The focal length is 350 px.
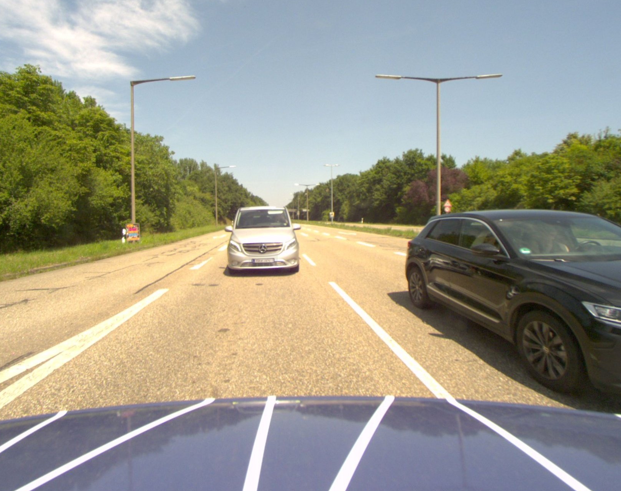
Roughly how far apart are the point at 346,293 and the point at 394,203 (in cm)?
6262

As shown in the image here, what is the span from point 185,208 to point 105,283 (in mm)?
47155

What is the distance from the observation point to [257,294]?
7.42 m

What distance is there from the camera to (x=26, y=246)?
16.1 m

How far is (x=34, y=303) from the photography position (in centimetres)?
665

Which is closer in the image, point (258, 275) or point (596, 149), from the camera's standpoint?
point (258, 275)

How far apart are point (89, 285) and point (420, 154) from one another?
61444mm

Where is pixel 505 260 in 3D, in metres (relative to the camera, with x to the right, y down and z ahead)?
(2.40, 0.16, 4.69)

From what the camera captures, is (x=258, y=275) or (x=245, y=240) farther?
(x=258, y=275)

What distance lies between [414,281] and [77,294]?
7.11m

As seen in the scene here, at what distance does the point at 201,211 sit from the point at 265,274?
55.6 m

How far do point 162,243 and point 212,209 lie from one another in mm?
50700

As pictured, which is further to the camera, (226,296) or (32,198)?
(32,198)

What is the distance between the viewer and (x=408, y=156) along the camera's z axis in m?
63.6

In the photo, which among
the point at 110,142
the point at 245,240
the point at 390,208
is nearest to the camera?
the point at 245,240

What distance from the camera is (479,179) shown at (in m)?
48.1

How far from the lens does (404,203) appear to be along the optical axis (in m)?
63.1

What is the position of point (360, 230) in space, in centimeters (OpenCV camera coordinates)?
(443, -141, 3319)

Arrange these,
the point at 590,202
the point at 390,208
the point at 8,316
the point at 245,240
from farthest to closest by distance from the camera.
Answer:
the point at 390,208
the point at 590,202
the point at 245,240
the point at 8,316

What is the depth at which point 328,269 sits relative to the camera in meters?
10.6

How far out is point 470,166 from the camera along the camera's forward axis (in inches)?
1939

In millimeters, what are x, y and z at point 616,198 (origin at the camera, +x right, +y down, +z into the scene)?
(21475, -3434, 27289)

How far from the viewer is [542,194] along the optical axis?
31.5 metres
